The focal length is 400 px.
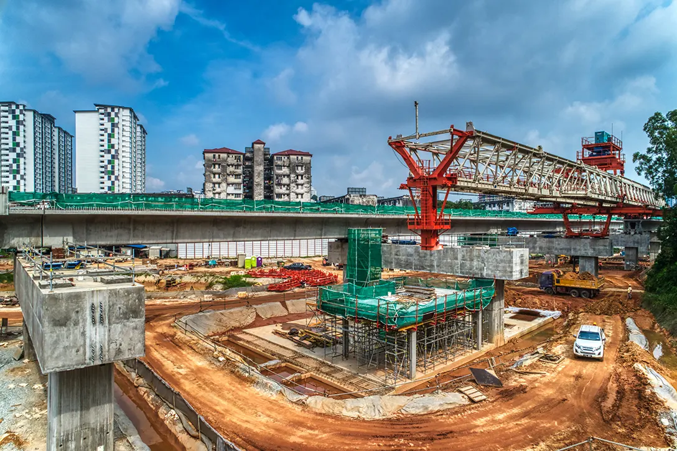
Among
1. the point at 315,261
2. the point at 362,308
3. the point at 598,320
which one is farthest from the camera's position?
the point at 315,261

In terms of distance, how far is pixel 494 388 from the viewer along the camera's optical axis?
17953 millimetres

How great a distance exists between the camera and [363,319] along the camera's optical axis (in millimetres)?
20266

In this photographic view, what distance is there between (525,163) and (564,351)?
41.3 ft

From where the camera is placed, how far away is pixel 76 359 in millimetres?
10242

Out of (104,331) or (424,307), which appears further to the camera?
(424,307)

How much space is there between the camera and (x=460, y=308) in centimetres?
2356

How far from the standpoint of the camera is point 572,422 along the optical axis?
48.3 feet

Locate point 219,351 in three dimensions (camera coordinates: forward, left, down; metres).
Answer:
(24.23, 7.16, 7.63)

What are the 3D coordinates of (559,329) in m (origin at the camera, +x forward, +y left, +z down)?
(30.86, -16.97, 8.00)

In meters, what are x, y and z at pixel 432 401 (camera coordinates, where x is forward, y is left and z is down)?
(16.08, -3.75, 7.06)

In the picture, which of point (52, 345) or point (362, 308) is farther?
point (362, 308)

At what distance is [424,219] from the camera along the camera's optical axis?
25.7 meters

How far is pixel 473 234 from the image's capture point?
136ft

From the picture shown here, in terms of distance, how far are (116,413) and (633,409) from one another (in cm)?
2063

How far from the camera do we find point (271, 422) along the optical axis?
15.0m

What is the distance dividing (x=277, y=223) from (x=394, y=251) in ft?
29.6

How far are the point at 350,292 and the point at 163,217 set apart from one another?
40.4 feet

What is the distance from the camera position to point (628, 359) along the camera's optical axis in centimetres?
2066

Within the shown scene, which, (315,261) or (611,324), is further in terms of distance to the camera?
(315,261)

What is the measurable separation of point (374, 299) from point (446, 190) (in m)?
8.26

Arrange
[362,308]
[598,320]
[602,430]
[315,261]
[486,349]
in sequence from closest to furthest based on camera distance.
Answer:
[602,430] < [362,308] < [486,349] < [598,320] < [315,261]

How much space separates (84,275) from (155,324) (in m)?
18.9
